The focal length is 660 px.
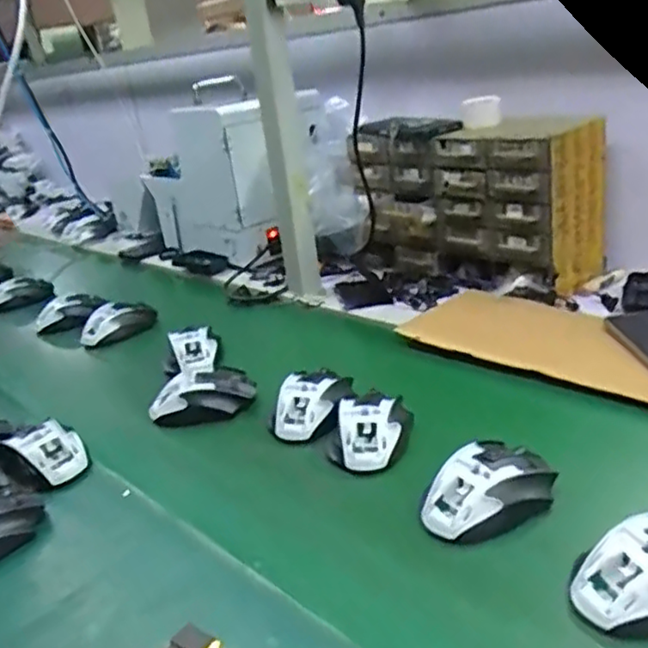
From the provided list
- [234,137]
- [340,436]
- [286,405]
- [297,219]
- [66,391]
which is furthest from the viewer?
[66,391]

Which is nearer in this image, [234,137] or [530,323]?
[530,323]

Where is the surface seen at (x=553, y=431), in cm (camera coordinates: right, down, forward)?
(22.1, 10.4, 63.7)

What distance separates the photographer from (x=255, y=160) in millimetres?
1095

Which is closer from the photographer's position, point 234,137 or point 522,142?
point 522,142

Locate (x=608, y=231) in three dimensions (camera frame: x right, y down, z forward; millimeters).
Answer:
(401, -130, 927)

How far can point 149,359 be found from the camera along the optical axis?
1.24 metres

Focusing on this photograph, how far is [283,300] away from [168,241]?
1.382ft

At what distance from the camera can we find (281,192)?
101.2cm

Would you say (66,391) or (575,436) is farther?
(66,391)

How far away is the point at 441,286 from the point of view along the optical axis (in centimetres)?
95.9

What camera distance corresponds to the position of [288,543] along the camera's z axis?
621 mm

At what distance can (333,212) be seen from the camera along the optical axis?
41.44 inches

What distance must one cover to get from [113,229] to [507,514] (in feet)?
4.25

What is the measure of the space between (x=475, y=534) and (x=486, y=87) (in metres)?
0.71

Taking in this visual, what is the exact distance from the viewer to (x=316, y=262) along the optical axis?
3.317ft

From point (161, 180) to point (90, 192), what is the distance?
59.4 cm

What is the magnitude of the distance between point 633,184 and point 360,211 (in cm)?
40.0

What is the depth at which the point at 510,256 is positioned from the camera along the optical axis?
0.89m

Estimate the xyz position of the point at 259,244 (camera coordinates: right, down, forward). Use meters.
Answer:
(-0.115, -0.141, 1.167)

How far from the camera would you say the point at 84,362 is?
117.6 cm

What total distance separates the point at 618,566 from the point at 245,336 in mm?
715

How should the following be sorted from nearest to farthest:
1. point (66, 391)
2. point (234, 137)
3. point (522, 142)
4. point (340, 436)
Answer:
point (340, 436)
point (522, 142)
point (234, 137)
point (66, 391)
